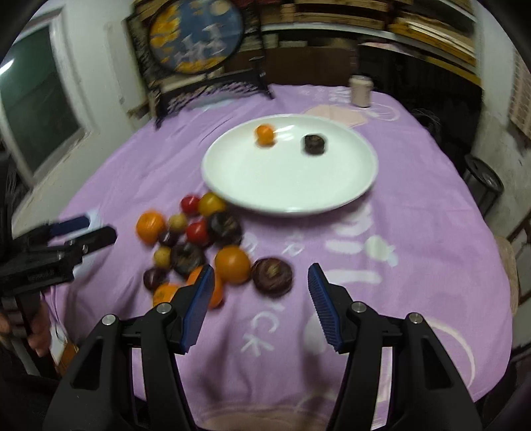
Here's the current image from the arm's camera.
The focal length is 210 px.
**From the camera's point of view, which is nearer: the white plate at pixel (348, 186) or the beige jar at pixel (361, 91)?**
white plate

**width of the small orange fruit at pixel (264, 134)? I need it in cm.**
3.4

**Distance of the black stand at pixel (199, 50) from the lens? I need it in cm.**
44.2

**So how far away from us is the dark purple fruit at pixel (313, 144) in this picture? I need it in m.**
0.300

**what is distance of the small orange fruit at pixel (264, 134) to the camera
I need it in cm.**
32.2

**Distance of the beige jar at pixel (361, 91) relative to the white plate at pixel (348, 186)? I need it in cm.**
38.9

